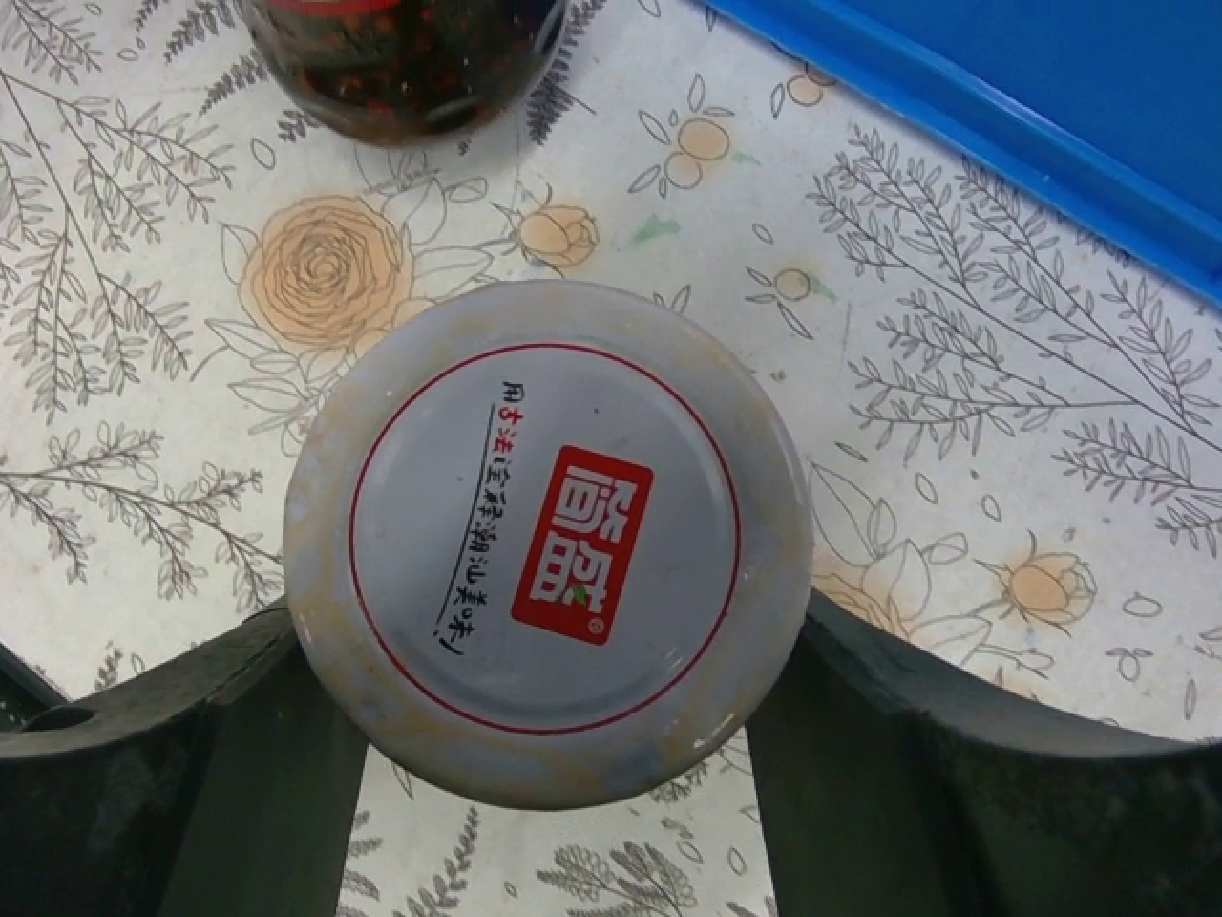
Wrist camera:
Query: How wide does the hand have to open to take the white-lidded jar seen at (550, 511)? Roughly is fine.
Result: 0.06 metres.
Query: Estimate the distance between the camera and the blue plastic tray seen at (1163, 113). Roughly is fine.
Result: 0.16 metres.
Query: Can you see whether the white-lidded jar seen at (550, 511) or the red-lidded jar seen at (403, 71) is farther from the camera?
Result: The red-lidded jar.
